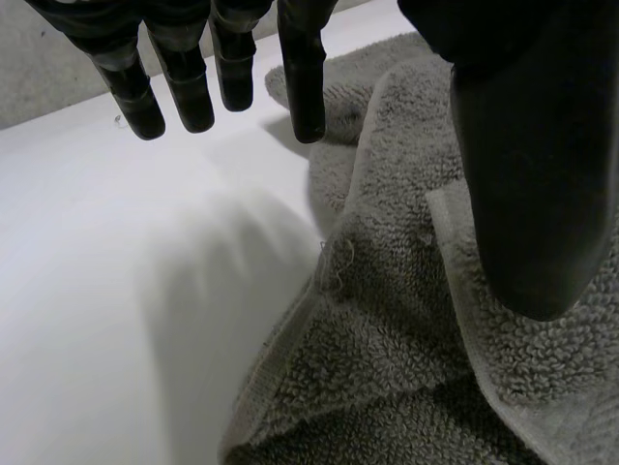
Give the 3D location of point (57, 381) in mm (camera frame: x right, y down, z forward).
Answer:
(-160, 92, 237)

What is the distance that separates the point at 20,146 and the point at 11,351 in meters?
0.37

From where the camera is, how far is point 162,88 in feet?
1.91

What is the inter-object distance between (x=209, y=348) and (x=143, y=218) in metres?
0.16

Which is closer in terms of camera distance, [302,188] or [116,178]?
[302,188]

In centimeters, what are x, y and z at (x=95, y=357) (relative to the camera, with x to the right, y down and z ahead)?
(-14.0, 8.0, 24.5)

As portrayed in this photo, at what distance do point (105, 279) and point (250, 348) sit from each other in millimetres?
145

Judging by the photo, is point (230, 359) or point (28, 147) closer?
point (230, 359)

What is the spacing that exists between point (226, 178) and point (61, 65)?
41.7 centimetres

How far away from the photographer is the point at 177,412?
21.1 cm

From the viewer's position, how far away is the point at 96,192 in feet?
1.28

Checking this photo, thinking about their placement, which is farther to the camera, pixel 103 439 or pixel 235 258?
pixel 235 258

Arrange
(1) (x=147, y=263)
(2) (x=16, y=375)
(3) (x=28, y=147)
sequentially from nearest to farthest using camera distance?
(2) (x=16, y=375)
(1) (x=147, y=263)
(3) (x=28, y=147)

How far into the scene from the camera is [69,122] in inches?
21.43

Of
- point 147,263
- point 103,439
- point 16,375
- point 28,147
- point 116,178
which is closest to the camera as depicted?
point 103,439

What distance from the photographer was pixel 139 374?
232 millimetres

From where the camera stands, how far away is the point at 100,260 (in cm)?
31.4

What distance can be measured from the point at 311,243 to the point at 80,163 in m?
0.33

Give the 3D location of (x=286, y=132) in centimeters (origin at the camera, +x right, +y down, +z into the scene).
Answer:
(-2.5, -11.1, 40.7)

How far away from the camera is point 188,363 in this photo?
0.23 m

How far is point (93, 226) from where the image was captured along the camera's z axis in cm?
34.8

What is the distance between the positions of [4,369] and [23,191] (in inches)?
9.48

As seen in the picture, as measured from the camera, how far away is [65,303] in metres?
0.28
